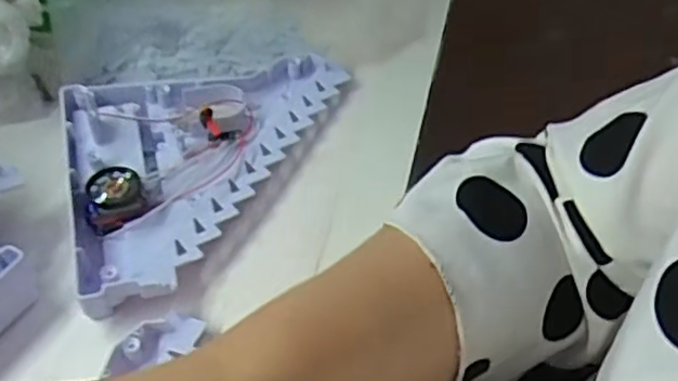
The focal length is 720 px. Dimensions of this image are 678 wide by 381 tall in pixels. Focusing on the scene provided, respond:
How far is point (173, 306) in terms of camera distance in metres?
0.328

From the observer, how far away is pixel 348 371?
0.778 feet

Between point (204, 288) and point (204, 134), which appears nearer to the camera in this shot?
point (204, 288)

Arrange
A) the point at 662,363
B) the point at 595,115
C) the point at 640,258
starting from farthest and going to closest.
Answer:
the point at 595,115 > the point at 640,258 > the point at 662,363

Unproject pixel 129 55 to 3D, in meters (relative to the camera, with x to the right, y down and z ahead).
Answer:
(-0.125, -0.081, 0.428)

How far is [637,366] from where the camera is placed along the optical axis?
246 mm

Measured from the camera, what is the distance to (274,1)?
0.446m

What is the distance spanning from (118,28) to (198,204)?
0.455 ft

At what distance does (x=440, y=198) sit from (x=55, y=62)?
0.254 metres

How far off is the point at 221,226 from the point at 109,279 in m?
0.059

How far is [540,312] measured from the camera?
0.304m

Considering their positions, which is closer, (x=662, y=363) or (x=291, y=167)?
(x=662, y=363)

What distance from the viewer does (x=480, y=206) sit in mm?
301

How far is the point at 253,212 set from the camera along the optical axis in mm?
365

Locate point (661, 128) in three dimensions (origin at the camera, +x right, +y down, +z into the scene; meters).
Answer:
(0.121, -0.023, 0.269)

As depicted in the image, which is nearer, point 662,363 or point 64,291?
point 662,363

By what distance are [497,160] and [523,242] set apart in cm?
4.2

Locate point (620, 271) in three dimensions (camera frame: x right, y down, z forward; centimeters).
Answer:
(11.8, 3.4, 30.0)

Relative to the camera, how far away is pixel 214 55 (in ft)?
1.418

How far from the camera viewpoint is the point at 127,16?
0.431 meters

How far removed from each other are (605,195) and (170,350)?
195mm

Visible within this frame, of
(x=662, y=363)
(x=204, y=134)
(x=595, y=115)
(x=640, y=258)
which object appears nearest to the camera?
(x=662, y=363)

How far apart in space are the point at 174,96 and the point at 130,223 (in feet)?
0.276
